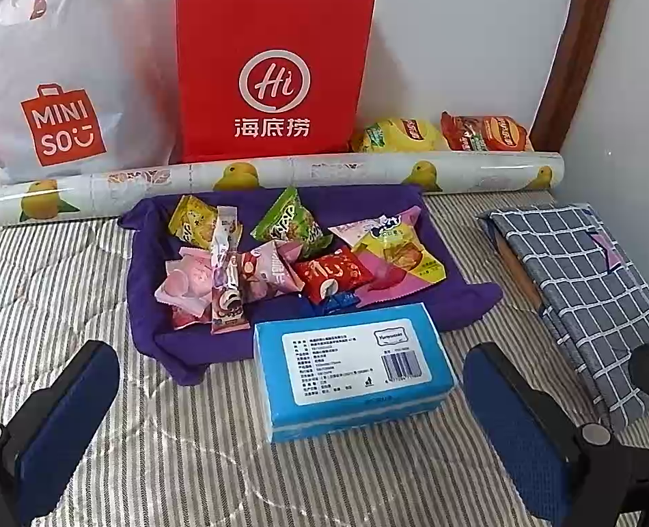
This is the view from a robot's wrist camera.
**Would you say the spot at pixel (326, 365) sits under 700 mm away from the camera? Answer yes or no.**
yes

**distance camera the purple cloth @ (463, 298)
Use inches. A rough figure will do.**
17 in

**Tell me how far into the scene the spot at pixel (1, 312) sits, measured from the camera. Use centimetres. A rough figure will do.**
36 cm

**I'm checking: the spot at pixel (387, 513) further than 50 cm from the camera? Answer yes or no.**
no

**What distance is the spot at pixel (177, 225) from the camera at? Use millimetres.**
459 mm

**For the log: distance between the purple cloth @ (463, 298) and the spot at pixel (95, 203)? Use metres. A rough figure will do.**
0.43 m

